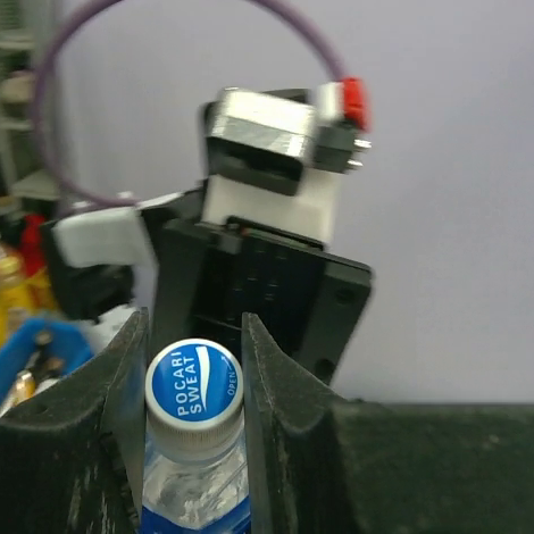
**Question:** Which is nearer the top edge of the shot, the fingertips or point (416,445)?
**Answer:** the fingertips

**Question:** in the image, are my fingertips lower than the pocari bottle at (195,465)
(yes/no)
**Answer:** no

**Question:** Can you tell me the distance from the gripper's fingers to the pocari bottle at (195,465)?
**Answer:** 4.4 cm

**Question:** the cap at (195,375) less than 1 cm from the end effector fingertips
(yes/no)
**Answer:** no

